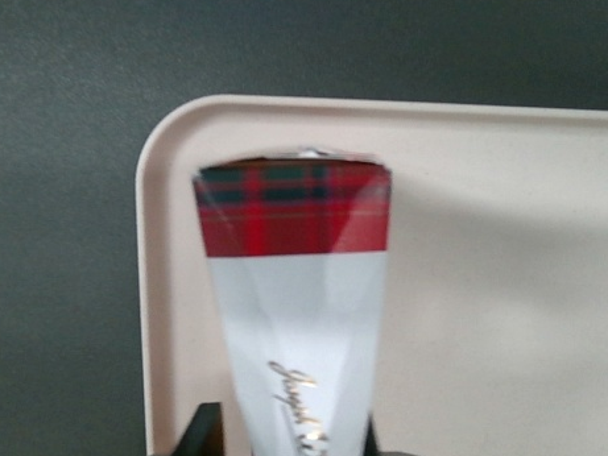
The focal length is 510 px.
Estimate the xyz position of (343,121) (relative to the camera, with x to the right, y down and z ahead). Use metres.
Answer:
(0.016, -0.041, 0.202)

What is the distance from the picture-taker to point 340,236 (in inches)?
4.00

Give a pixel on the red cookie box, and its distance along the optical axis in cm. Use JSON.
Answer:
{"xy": [293, 334], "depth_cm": 10.3}

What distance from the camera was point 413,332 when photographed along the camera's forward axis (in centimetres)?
21.4

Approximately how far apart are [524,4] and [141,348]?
0.21 m

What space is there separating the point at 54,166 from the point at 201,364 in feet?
0.33

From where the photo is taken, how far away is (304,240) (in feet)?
0.33

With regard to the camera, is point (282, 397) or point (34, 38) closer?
point (282, 397)

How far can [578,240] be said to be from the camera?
8.23 inches

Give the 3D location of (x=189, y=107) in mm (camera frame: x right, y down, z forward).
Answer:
(-42, -44, 194)

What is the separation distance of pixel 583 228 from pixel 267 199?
0.536ft

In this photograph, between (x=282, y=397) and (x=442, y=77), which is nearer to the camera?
(x=282, y=397)

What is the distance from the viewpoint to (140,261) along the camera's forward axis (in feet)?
0.65

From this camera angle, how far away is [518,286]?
0.694 ft

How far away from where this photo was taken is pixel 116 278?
213mm

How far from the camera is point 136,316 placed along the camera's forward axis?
215 millimetres
